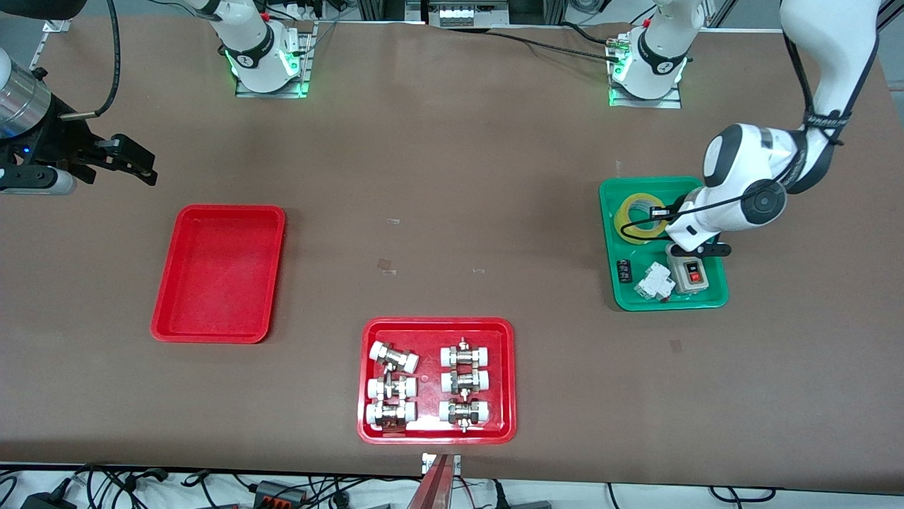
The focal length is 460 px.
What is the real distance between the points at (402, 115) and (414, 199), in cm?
25.3
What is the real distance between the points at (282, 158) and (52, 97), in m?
0.672
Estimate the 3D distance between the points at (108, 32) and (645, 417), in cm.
176.5
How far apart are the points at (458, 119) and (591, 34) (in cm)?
45.7
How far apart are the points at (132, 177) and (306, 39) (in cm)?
60.0
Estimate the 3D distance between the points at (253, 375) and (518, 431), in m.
0.598
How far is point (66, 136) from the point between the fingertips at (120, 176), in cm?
14.2
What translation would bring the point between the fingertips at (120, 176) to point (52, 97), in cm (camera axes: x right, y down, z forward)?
2.5, -6.8, -14.5
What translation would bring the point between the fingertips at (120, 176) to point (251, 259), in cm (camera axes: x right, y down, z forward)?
0.6, 12.7, 43.1
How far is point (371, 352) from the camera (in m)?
0.997
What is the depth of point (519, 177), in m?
1.187
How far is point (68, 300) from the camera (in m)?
1.087
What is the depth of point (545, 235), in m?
1.137
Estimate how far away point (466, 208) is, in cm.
116.0
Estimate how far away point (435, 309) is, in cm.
107.5
